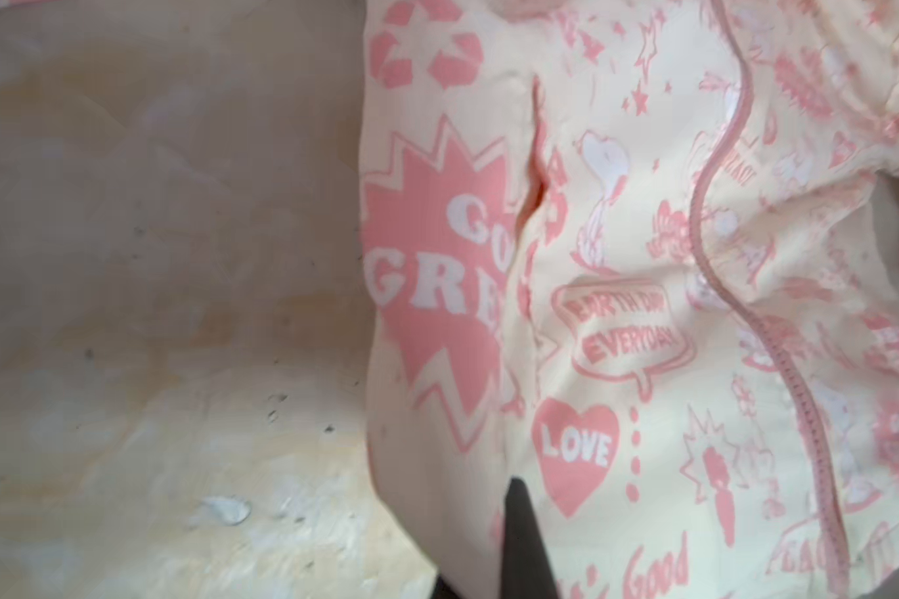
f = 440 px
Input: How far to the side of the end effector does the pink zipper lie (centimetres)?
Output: 15.0 cm right, approximately.
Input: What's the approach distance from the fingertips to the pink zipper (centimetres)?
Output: Around 9.5 cm forward.
